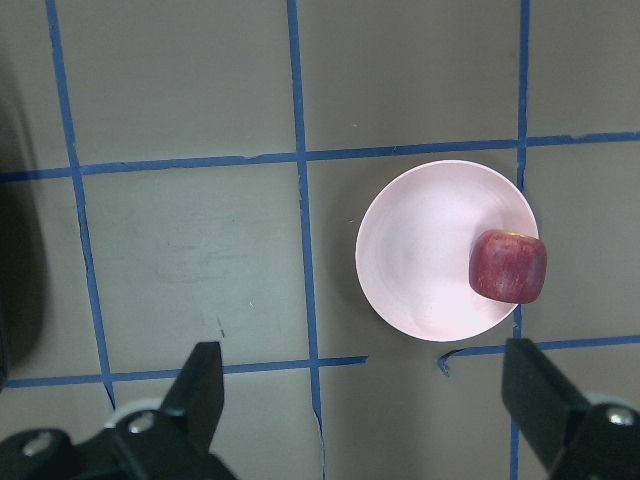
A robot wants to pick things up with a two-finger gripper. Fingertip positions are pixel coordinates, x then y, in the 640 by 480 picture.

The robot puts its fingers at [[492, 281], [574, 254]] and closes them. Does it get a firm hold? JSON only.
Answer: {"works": false, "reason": "finger_hits_object"}

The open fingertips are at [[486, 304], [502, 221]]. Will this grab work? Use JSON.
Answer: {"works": true}

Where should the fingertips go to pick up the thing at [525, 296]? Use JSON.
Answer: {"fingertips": [[482, 302], [529, 229]]}

